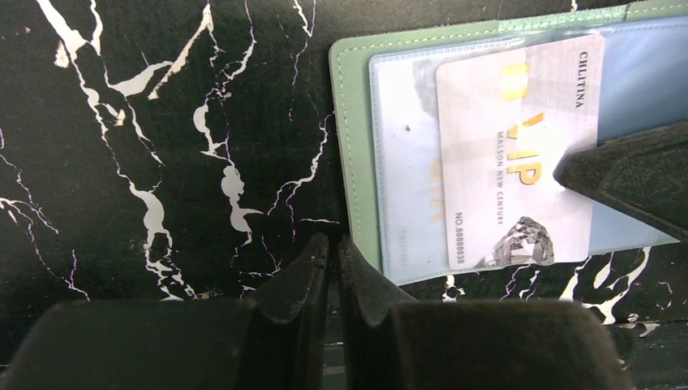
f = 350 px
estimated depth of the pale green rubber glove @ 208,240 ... No pale green rubber glove in this image
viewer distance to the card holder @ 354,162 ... 0.134 m
